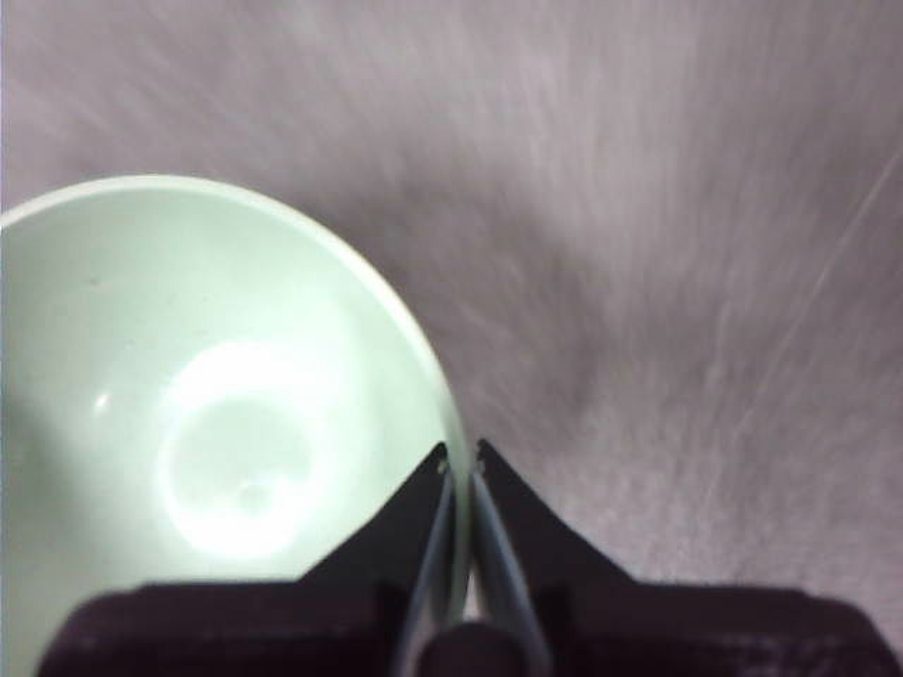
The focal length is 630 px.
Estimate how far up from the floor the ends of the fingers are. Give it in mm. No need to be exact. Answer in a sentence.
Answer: To bring its tips level with the floor, the hand must descend 64mm.
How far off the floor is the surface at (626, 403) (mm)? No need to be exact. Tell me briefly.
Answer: The surface at (626, 403) is 0mm above the floor.
